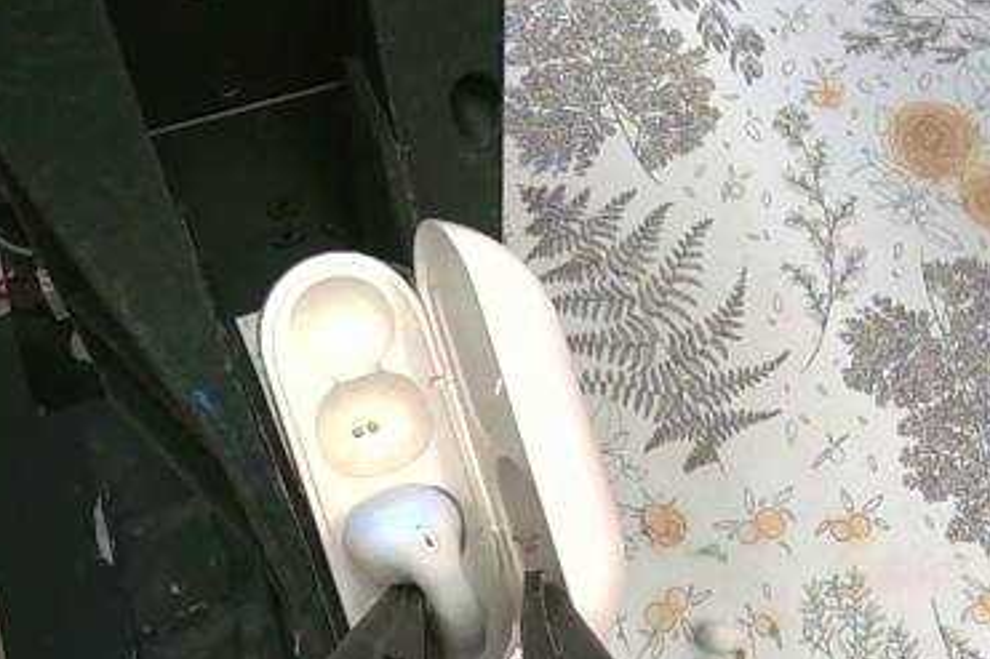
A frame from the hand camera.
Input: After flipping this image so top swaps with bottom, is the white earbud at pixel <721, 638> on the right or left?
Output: Right
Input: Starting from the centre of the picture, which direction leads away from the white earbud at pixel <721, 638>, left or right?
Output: Left
